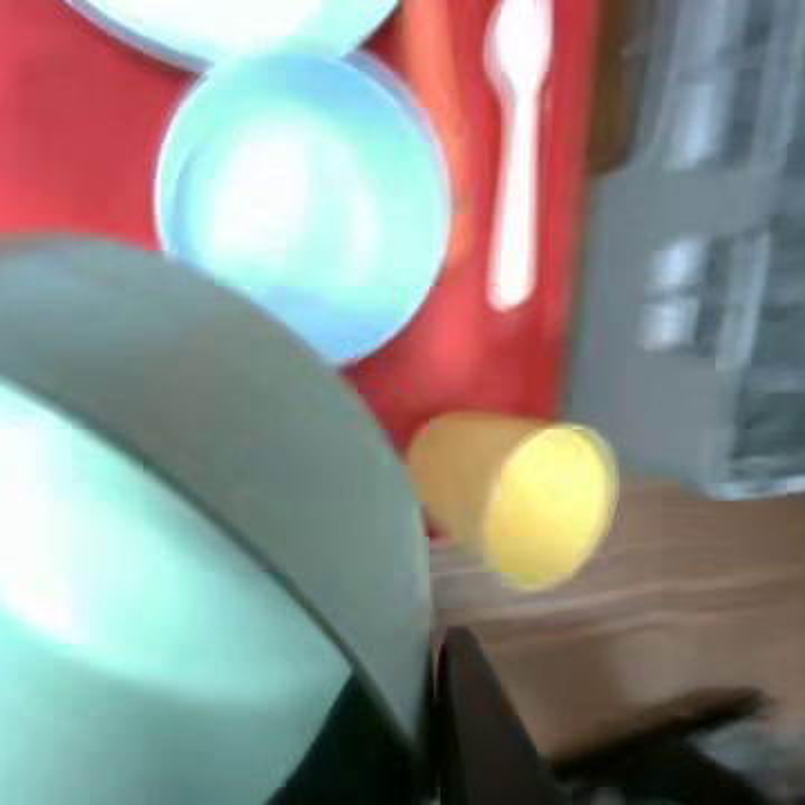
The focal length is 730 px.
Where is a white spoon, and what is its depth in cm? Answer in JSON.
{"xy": [506, 43], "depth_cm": 35.0}
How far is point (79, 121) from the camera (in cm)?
26.4
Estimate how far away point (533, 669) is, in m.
0.469
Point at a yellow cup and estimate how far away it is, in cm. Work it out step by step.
Location: (522, 517)
Edges: (441, 415), (595, 544)
Span in the image = sqrt((595 - 441)**2 + (544 - 415)**2) = 201 px
Actual span ~ 9.6 cm
Distance from the camera = focal length * actual span / span in the image = 730 * 9.6 / 201 = 34.9 cm
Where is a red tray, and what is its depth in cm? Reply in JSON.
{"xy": [23, 103], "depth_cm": 25.3}
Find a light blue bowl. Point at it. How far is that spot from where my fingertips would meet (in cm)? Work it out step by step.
Where the fingertips would meet: at (424, 661), depth ~ 9.5 cm
Light blue bowl: at (302, 182), depth ~ 31.1 cm
Ahead = object depth - fingertip depth = 31.1 - 9.5 = 21.6 cm
Right of the fingertips ~ -5.4 cm
Down from the fingertips ~ -12.9 cm
Distance = sqrt(ahead**2 + right**2 + down**2) = sqrt(21.6**2 + (-5.4)**2 + (-12.9)**2) = 25.7 cm
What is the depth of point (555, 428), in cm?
31.8
